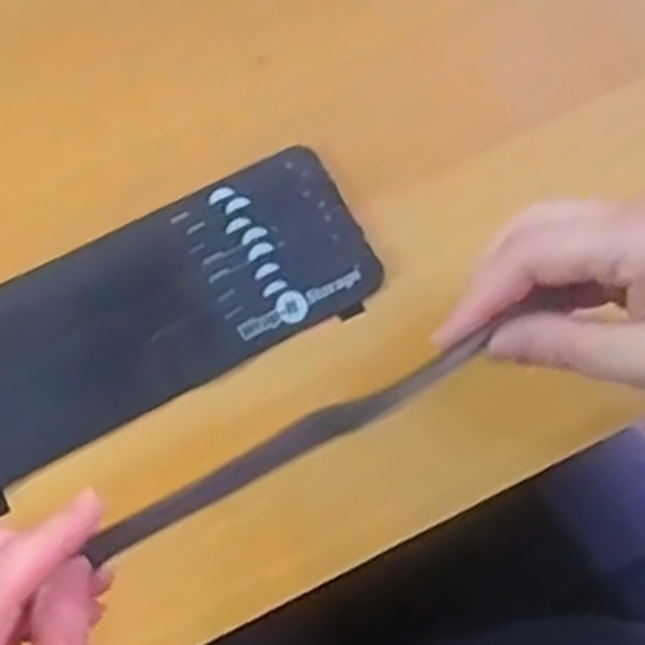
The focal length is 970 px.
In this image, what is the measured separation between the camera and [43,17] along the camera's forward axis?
1.359ft

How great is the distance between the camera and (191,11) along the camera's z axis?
0.425 metres

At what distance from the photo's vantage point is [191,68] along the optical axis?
16.65 inches

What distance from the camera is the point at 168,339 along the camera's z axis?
1.291ft

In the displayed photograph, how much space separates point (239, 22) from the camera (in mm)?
433

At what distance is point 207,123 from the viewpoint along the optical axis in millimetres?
421

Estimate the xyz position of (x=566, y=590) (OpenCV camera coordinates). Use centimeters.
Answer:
(10.5, 11.8, 46.1)

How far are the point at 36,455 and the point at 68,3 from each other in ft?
0.656

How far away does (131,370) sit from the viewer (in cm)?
39.0

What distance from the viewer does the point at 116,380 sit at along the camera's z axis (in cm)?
38.8

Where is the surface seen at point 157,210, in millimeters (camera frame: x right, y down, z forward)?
(-70, -47, 397)

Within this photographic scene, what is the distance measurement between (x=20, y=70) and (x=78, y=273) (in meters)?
0.098

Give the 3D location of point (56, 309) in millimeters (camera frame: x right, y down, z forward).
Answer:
(-111, -5, 390)

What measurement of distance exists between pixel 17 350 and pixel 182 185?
3.85 inches

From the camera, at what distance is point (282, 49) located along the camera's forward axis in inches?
17.23
